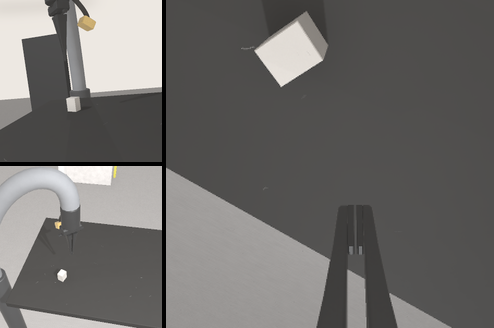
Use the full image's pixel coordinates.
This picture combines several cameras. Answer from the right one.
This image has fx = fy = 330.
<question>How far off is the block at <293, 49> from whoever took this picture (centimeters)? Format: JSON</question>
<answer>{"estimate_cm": 19.0}</answer>
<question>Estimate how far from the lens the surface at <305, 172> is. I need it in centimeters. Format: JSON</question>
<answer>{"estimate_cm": 28.0}</answer>
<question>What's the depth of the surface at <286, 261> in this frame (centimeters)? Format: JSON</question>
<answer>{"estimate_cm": 135.0}</answer>
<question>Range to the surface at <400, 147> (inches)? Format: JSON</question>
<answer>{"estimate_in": 10.3}</answer>
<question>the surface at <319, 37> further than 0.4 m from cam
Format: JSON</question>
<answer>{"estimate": false}</answer>
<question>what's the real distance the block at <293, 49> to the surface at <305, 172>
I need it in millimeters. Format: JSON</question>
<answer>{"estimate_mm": 116}</answer>
